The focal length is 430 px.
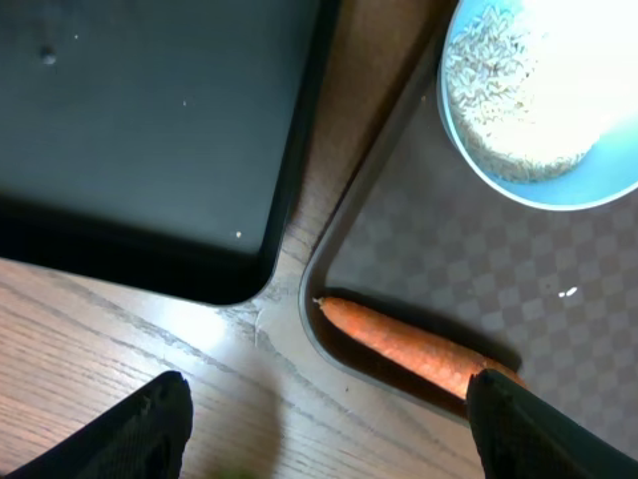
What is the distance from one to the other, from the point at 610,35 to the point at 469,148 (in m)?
0.091

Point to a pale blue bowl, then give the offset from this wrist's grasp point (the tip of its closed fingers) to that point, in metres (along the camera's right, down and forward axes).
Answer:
(576, 92), offset (0.129, -0.108, 0.119)

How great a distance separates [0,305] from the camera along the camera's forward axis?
0.242 meters

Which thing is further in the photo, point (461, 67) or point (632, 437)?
point (632, 437)

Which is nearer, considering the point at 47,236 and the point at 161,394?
the point at 161,394

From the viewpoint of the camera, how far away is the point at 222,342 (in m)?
0.253

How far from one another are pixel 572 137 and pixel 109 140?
238 millimetres

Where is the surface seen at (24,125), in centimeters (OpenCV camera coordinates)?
(-15.0, -5.8, 22.0)

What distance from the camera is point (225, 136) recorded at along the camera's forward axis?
0.224 metres

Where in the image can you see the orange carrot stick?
[410,349]

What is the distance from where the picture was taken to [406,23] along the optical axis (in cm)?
21.8

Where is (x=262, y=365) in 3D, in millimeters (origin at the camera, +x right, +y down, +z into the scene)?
(-33, 75, 257)

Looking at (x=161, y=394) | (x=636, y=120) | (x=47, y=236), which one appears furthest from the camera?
(x=47, y=236)

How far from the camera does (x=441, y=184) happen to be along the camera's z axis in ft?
0.770

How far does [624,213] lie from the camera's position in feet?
0.796

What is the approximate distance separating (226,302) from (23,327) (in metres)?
0.133

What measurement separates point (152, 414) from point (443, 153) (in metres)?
0.197

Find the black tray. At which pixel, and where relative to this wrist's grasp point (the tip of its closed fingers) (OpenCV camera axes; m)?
(97,133), offset (-0.114, -0.088, 0.127)

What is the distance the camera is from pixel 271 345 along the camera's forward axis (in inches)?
10.02

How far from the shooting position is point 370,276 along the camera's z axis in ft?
0.802
